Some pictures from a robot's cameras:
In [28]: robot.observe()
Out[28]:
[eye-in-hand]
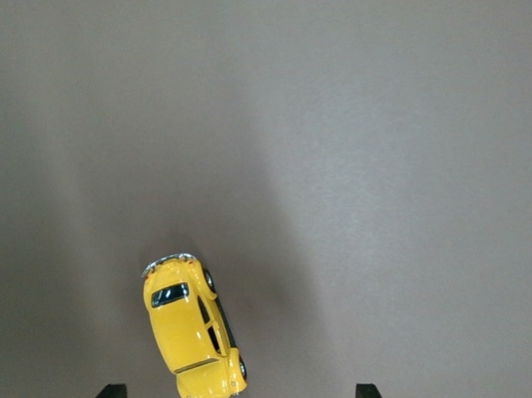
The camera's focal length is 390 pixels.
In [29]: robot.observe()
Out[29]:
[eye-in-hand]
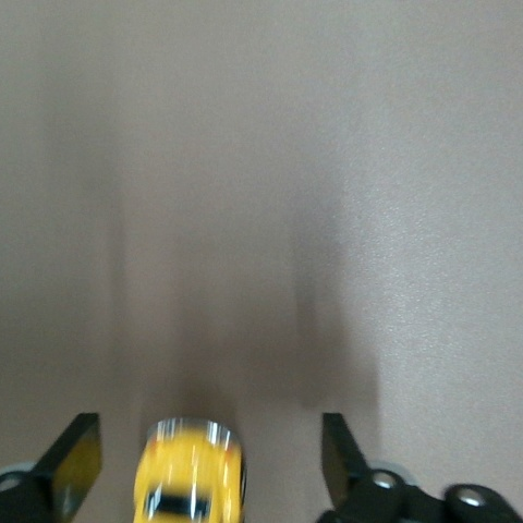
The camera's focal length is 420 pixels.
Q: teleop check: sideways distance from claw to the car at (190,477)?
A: Close to 9 mm left.
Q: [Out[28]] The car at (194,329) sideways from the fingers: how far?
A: Approximately 37 mm left.
